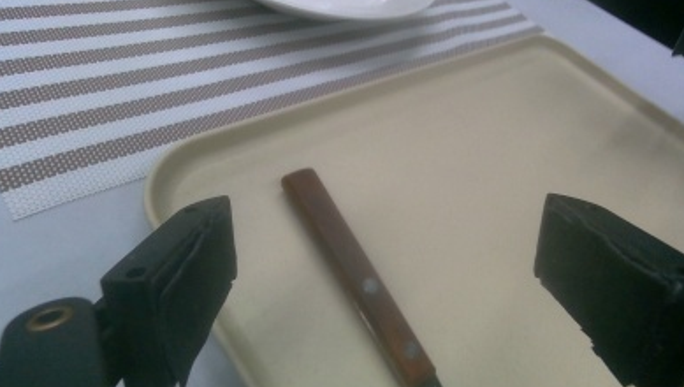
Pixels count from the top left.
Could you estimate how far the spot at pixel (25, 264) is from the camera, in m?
about 0.13m

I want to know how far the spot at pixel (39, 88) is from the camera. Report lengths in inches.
about 7in

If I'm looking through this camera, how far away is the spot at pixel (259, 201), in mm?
about 171mm

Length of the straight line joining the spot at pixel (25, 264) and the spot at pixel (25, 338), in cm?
about 10cm

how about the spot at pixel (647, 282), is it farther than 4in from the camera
no

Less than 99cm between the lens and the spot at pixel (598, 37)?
yes

